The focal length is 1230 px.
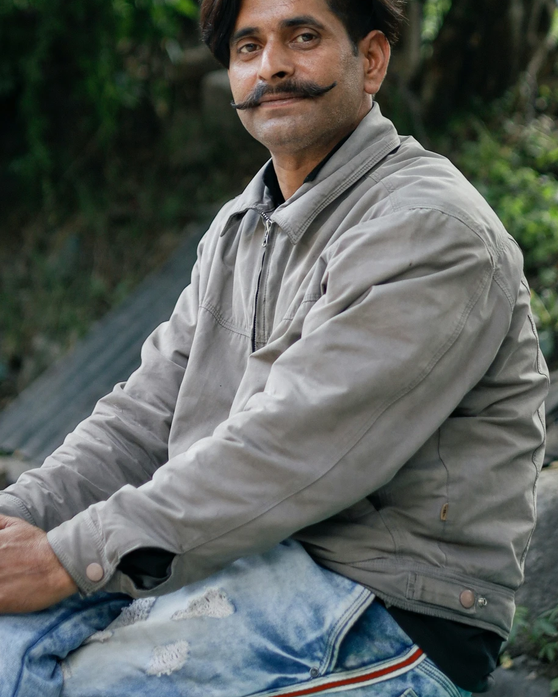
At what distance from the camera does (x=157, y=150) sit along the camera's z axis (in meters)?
6.65

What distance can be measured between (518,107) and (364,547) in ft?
13.5

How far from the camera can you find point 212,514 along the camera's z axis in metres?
1.99

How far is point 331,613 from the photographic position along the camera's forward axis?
204 cm

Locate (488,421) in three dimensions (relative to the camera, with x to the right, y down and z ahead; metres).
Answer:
(0.37, 0.13, 2.13)

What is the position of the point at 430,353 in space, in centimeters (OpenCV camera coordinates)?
(25, 1, 200)

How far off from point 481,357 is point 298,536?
0.44 m

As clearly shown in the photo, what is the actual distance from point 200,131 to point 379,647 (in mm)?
4712

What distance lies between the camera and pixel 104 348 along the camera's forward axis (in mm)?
5745

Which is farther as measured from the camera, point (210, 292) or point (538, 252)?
point (538, 252)

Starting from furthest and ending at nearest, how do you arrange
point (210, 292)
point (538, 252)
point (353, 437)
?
1. point (538, 252)
2. point (210, 292)
3. point (353, 437)

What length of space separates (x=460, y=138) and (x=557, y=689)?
3081mm

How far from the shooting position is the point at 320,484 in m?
1.98

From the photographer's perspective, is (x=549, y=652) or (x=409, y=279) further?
(x=549, y=652)

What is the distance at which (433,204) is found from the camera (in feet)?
6.86

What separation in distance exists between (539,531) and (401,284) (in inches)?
70.7

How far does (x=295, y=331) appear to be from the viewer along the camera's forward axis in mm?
2218

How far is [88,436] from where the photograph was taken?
8.69ft

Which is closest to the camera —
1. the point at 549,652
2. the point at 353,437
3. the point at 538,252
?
the point at 353,437

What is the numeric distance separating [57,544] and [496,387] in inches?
31.1

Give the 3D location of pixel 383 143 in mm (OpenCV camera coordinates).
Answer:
(205, -401, 2377)

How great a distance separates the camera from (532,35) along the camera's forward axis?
231 inches
